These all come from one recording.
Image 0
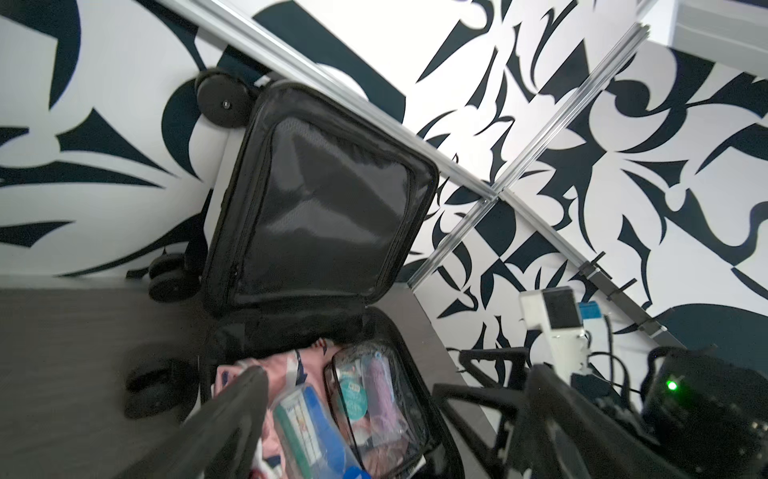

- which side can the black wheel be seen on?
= left
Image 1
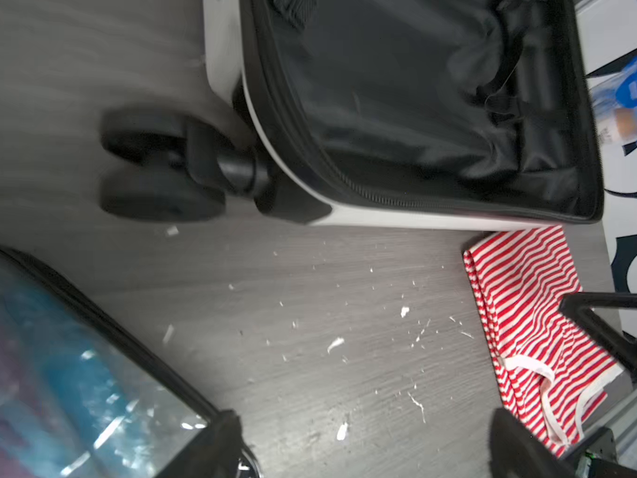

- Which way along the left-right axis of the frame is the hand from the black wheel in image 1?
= right
